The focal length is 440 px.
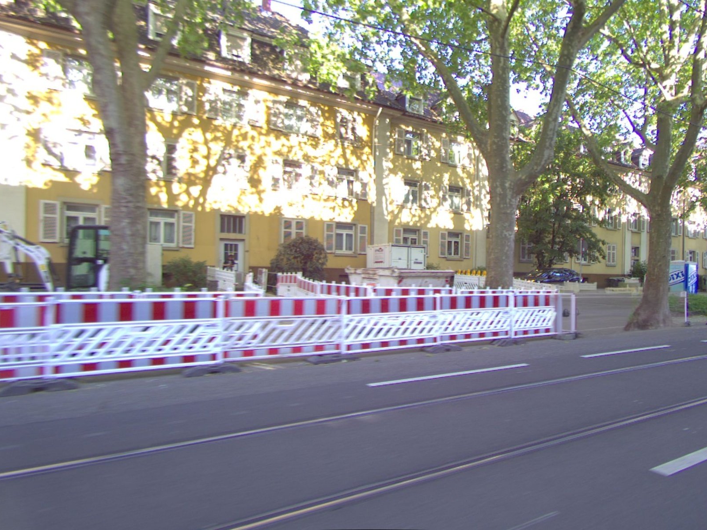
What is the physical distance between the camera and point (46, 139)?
1789 cm

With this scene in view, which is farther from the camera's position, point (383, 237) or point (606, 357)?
point (383, 237)

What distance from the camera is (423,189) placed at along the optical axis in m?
26.9

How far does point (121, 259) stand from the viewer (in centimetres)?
899

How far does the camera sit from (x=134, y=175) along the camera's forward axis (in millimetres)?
9049

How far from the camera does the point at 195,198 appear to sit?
67.2 ft

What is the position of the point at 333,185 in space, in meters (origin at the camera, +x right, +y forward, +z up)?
(-1.06, 23.63, 4.14)

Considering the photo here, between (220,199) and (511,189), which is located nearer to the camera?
(511,189)

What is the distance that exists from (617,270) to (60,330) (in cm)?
4029

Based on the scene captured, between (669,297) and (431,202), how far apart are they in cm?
1585

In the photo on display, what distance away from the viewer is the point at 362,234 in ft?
80.3

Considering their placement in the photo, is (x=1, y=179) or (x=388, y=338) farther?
(x=1, y=179)

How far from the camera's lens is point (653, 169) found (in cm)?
1863

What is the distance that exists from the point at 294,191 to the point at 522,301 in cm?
1533

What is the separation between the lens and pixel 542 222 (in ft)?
86.8

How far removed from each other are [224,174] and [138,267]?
12.6 m

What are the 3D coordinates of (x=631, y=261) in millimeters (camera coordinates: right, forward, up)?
(22756, 34486, 258)

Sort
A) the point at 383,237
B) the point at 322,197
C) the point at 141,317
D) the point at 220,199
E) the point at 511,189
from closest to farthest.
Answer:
1. the point at 141,317
2. the point at 511,189
3. the point at 220,199
4. the point at 322,197
5. the point at 383,237

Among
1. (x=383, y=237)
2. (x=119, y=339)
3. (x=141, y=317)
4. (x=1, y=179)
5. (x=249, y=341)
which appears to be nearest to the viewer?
(x=141, y=317)

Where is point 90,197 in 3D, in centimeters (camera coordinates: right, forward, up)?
(-1082, 1861, 267)

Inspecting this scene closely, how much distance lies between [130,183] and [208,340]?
3.60 metres

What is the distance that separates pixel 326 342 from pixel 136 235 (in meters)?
4.65

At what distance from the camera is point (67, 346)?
6922mm
